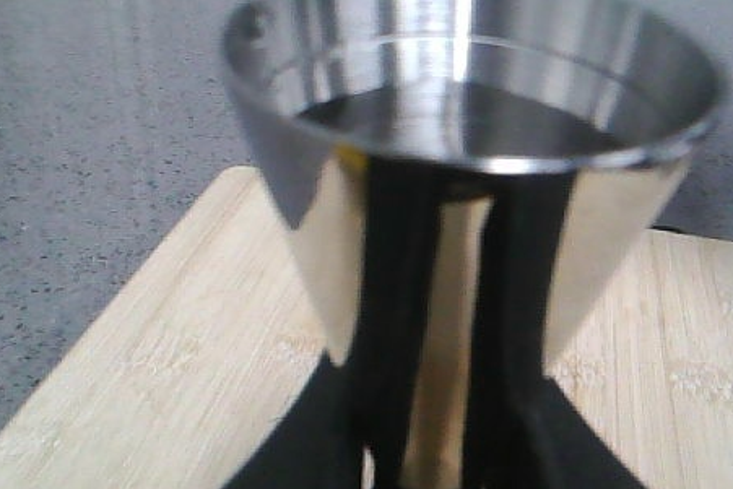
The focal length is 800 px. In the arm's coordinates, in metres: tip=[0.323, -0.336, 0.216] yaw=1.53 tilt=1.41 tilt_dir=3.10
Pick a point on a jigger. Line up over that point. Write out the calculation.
Jigger: at (470, 132)
Going straight down, the gripper lands at: (430, 401)
Gap right in the picture ≈ 0.003 m
Gap up in the picture ≈ -0.003 m
Picture right, in the arm's axes = (cos(yaw), sin(yaw)) = (cos(1.53), sin(1.53)) = (0.041, 0.999)
Picture up, in the arm's axes = (-sin(yaw), cos(yaw)) = (-0.999, 0.041)
Move = gap right * picture right + gap up * picture up = 0.003 * (0.041, 0.999) + (-0.003) * (-0.999, 0.041) = (0.003, 0.003) m
New position = tip + move = (0.323, -0.336) + (0.003, 0.003) = (0.326, -0.333) m
Length of the move = sqrt(0.003^2 + 0.003^2) = 0.004 m
Lined up to begin with (within 0.02 m)? 0.004 < 0.02, so yes
